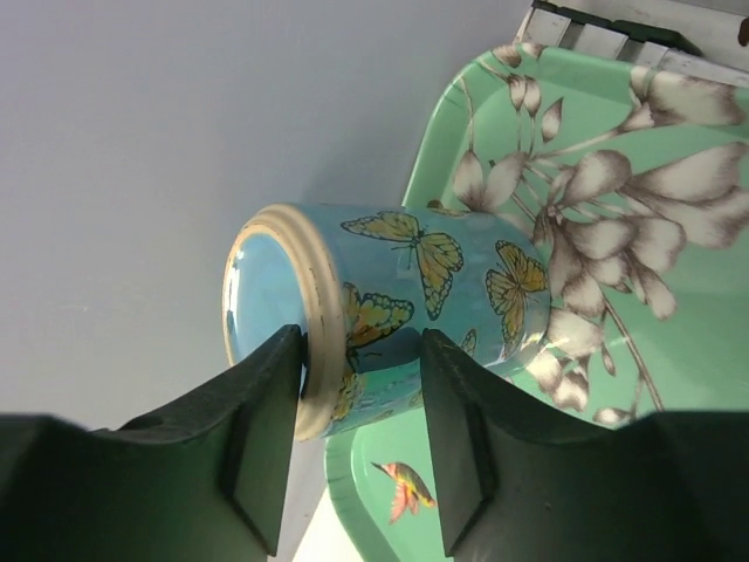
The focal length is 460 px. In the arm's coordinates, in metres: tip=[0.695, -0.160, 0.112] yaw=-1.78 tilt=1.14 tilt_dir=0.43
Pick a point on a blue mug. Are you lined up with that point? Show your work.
Blue mug: pixel (445, 269)
Spot straight below the gripper: (363, 337)
Gap right in the image ≈ 0.008 m
Gap up in the image ≈ 0.022 m
Image right, in the arm's axes = (cos(yaw), sin(yaw)) = (cos(-1.78), sin(-1.78)) = (-0.208, -0.978)
Image up, in the arm's axes = (-sin(yaw), cos(yaw)) = (0.978, -0.208)
Move = gap right × image right + gap up × image up = 0.008 × (-0.208, -0.978) + 0.022 × (0.978, -0.208) = (0.020, -0.012) m
New position = tip + move = (0.695, -0.160) + (0.020, -0.012) = (0.715, -0.172) m
Length of the move = √(0.020² + (-0.012)²) = 0.023 m
Lined up (within 0.02 m)? 0.023 ≥ 0.02, so no
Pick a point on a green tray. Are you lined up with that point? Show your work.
Green tray: pixel (655, 305)
Spot straight below the gripper: (363, 337)
Gap right in the image ≈ 0.051 m
Gap up in the image ≈ 0.009 m
Image right, in the arm's axes = (cos(yaw), sin(yaw)) = (cos(-1.78), sin(-1.78)) = (-0.208, -0.978)
Image up, in the arm's axes = (-sin(yaw), cos(yaw)) = (0.978, -0.208)
Move = gap right × image right + gap up × image up = 0.051 × (-0.208, -0.978) + 0.009 × (0.978, -0.208) = (-0.002, -0.052) m
New position = tip + move = (0.695, -0.160) + (-0.002, -0.052) = (0.693, -0.212) m
Length of the move = √((-0.002)² + (-0.052)²) = 0.052 m
Lined up (within 0.02 m)? 0.052 ≥ 0.02, so no
